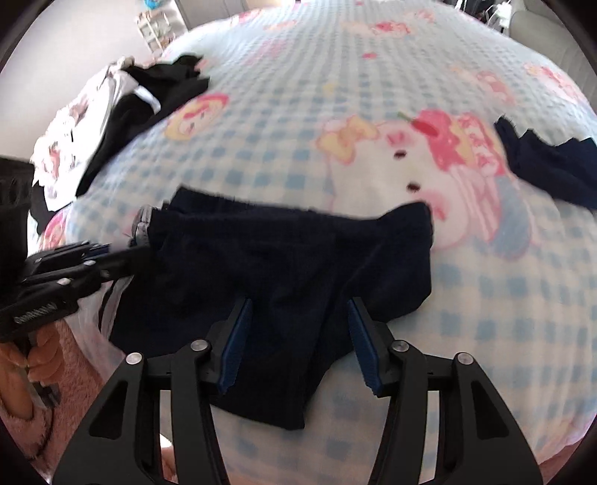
From the camera, how far is the point at 467,149?
1. 46.0 centimetres
2. 27.5 centimetres
3. 9.8 centimetres
4. 16.4 centimetres
=> 4
Estimate, in the real 3D scene, the distance from the point at 164,75 to the point at 350,351.
1. 17.5 centimetres
2. 25.9 centimetres
3. 38.2 centimetres
4. 56.5 centimetres
=> 4
How distant is the point at 244,314 from the point at 261,72?
1. 59.9 centimetres
2. 89.2 centimetres
3. 132.9 centimetres
4. 40.3 centimetres
=> 4
What is the true 3D distance from the point at 472,288 to the point at 467,149?
1. 14.6 centimetres
2. 7.2 centimetres
=> 1
Compare the depth of the point at 164,75 and the point at 244,314. Which is farther?
1. the point at 164,75
2. the point at 244,314
=> 1
Out of the point at 361,298 and the point at 261,72, which is closer in?
1. the point at 261,72
2. the point at 361,298
=> 2
